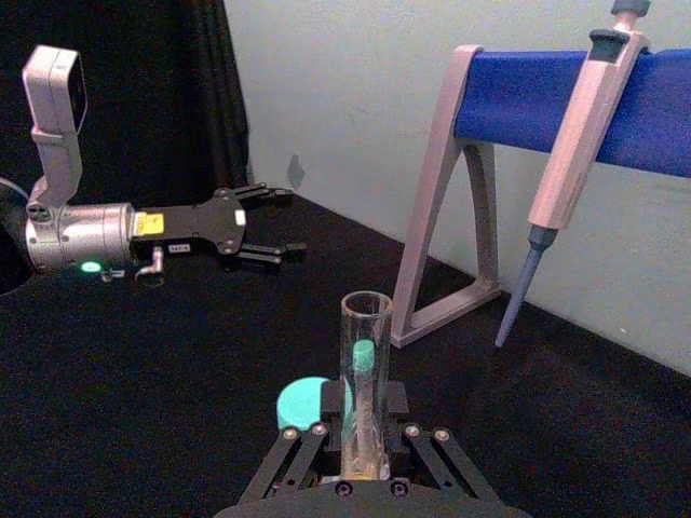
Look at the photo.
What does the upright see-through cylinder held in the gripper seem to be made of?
Clear glass or plastic
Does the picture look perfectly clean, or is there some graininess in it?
Somewhat grainy
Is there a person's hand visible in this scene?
No, there isn't a person's hand in view.
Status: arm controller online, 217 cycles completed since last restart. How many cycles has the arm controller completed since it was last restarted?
It has completed 217 cycles since the last restart.
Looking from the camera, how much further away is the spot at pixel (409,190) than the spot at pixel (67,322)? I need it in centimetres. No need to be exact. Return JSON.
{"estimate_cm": 13}
